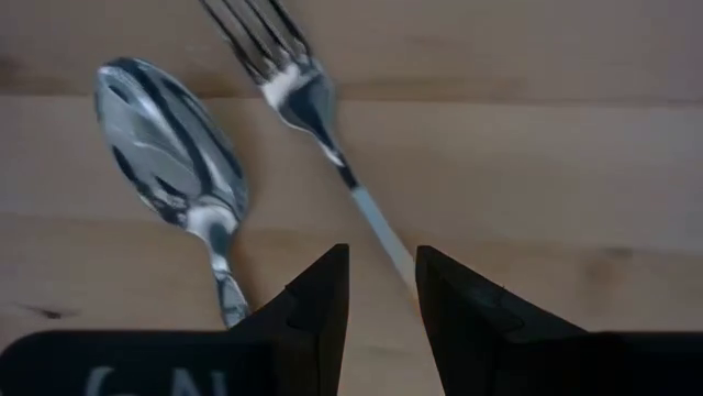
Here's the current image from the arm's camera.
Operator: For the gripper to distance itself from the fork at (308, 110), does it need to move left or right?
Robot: right
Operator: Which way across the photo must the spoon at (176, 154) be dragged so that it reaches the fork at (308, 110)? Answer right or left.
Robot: right
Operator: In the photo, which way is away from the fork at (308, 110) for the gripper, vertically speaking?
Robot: down
